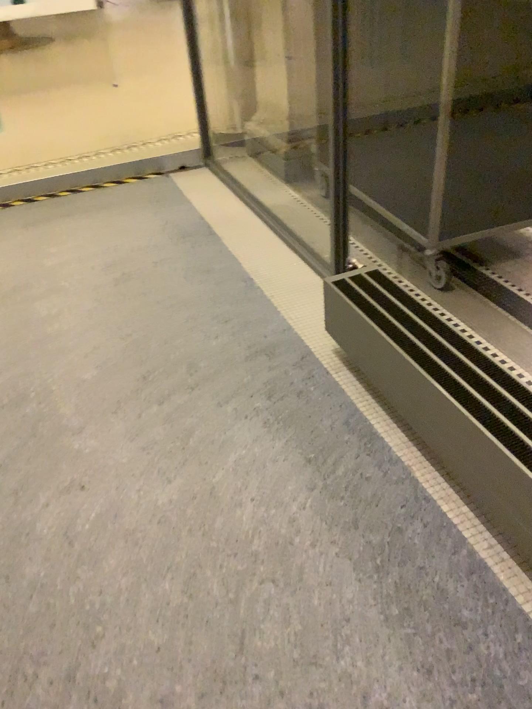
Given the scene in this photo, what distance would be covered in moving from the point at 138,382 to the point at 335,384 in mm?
685

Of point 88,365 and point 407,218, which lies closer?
point 88,365

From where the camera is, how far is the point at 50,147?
4.70 m

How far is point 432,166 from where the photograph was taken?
2.18 m

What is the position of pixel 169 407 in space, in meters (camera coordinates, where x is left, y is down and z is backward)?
(0.32, 0.20, -1.94)

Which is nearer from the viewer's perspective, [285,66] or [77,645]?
[77,645]

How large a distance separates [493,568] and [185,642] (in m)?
0.71

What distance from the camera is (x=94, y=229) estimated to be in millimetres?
3229

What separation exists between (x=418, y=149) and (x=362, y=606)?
1687 mm

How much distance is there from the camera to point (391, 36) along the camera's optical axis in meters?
2.22

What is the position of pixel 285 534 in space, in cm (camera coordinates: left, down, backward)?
(-5, 47, -148)

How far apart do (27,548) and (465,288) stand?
1.92m

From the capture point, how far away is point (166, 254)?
287 centimetres

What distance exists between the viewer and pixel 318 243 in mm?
2783

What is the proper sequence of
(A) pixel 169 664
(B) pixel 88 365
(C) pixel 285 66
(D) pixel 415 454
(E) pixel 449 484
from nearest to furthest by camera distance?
(A) pixel 169 664
(E) pixel 449 484
(D) pixel 415 454
(B) pixel 88 365
(C) pixel 285 66

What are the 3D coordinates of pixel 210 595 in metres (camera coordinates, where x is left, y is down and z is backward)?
(0.13, 0.58, -1.36)

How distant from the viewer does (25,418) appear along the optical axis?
6.42ft

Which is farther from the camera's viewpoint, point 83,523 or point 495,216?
point 495,216

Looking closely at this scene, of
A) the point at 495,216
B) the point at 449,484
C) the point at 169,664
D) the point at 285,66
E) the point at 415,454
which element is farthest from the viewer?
the point at 285,66

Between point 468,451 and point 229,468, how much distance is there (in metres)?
0.67

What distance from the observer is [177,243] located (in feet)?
9.72

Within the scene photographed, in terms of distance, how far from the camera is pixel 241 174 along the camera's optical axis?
376 centimetres

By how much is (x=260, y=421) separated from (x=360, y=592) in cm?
65
